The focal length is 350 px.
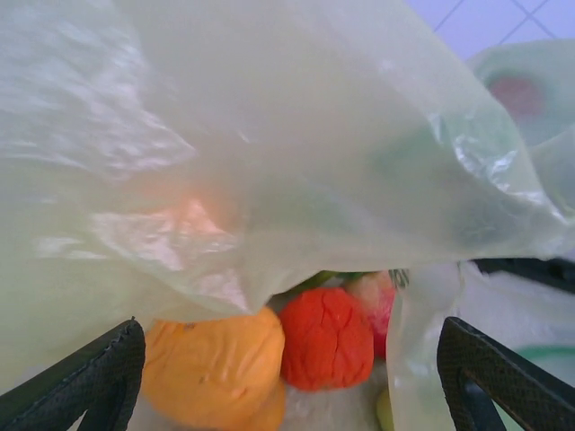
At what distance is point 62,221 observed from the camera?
196mm

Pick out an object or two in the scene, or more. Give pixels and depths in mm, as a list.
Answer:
- dimpled orange (212, 364): 145 mm
- pinkish fruit (382, 300): 222 mm
- ridged red-orange fruit (328, 337): 184 mm

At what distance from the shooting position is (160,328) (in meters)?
0.16

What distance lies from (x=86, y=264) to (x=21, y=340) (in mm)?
46

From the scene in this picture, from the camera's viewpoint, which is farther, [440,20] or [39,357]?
[440,20]

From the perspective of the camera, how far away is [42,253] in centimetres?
18.4

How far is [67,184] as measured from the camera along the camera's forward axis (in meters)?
0.20

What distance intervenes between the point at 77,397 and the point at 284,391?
0.14 meters

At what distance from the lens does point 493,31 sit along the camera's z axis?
41.8cm

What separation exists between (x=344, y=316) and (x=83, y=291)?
14.0 cm

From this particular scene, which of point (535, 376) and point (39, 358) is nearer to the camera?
point (535, 376)

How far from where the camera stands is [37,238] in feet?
0.61

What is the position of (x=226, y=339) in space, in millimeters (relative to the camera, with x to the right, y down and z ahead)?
(-26, 53, 151)

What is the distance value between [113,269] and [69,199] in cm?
4.9

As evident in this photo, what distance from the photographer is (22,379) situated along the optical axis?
15.1 cm

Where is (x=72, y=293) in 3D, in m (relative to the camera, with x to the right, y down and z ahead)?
(-0.111, 0.040, 0.181)

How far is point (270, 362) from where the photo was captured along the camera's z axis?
0.15 meters

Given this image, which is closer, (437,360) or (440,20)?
(437,360)
